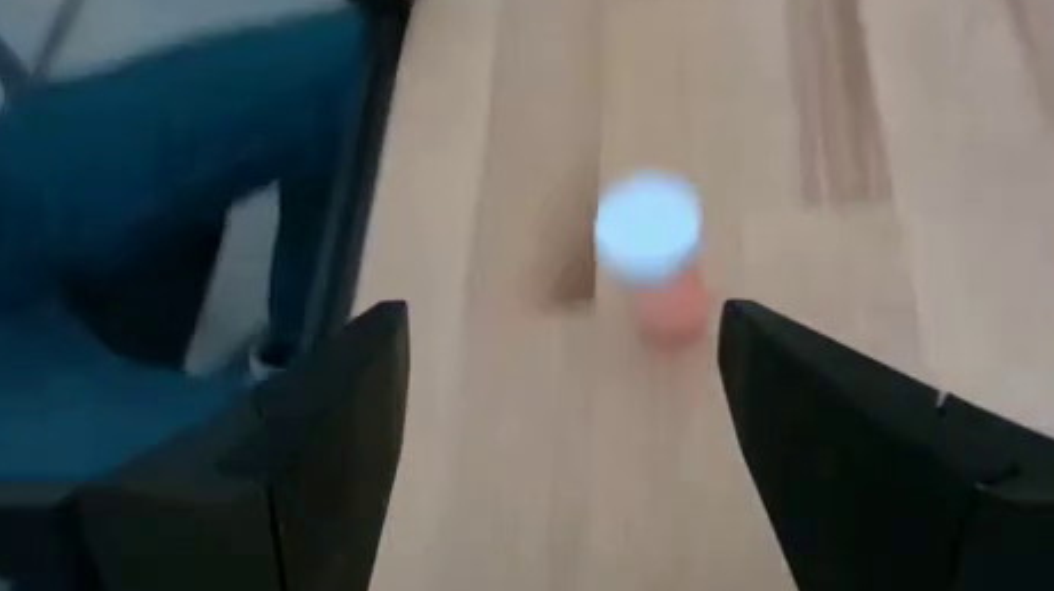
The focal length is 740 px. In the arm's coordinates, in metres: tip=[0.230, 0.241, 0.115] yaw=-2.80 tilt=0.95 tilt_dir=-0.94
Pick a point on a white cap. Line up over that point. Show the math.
White cap: at (649, 218)
Where the gripper would land: (692, 472)
Offset right in the picture: about 0.006 m (measured in the arm's xy plane; from this camera angle, the point appears left of the landing spot)
Offset up in the picture: about 0.050 m
Picture right, in the arm's axes = (cos(yaw), sin(yaw)) = (cos(-2.80), sin(-2.80)) = (-0.942, -0.335)
Picture up, in the arm's axes = (-sin(yaw), cos(yaw)) = (0.335, -0.942)
Move = offset right * picture right + offset up * picture up = 0.006 * (-0.942, -0.335) + 0.050 * (0.335, -0.942) = (0.011, -0.049) m
New position = tip + move = (0.230, 0.241) + (0.011, -0.049) = (0.241, 0.192) m
Distance to move = sqrt(0.011^2 + (-0.049)^2) = 0.050 m
Lined up before the move (within 0.02 m)? 0.050 >= 0.02, so no
